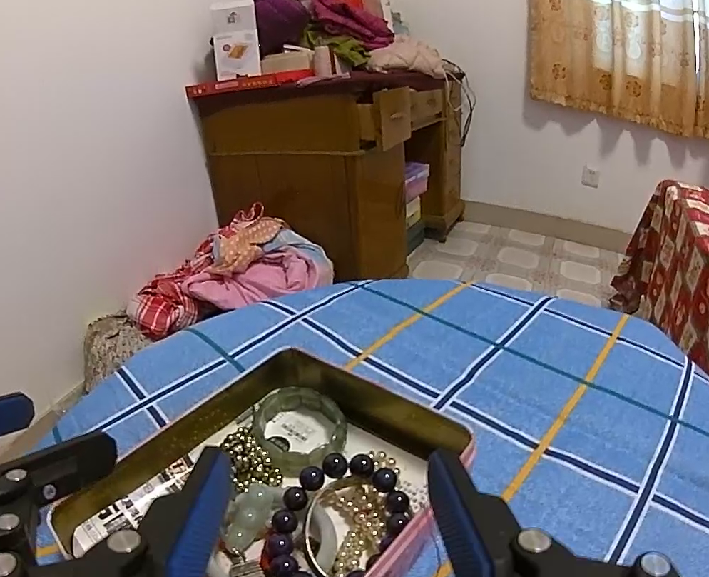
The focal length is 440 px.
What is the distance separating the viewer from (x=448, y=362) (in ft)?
1.100

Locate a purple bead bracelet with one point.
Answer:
(336, 465)

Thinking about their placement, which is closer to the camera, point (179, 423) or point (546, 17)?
point (179, 423)

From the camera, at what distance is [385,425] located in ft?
0.869

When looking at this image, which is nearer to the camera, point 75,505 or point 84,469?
point 84,469

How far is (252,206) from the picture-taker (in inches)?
55.13

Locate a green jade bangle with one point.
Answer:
(301, 407)

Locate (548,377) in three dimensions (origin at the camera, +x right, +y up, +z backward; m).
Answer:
(0.150, -0.064, -0.308)

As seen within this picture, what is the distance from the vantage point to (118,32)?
0.963 m

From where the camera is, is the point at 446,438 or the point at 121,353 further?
the point at 121,353

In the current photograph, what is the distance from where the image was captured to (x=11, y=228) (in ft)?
2.745

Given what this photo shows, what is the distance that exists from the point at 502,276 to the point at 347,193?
85.3cm

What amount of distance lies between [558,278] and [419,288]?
4.992ft

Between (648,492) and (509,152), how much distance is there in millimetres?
2099

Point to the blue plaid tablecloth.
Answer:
[585, 428]

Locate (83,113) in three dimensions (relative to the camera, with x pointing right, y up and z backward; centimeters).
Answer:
(-71.2, 50.1, -95.1)

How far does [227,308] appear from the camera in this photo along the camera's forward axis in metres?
1.167

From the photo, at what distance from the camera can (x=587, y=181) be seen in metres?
1.910

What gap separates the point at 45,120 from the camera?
2.802 feet

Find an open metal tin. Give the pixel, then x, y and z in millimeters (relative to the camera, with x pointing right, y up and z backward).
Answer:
[372,390], at (11, -62, -262)

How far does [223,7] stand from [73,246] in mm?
841
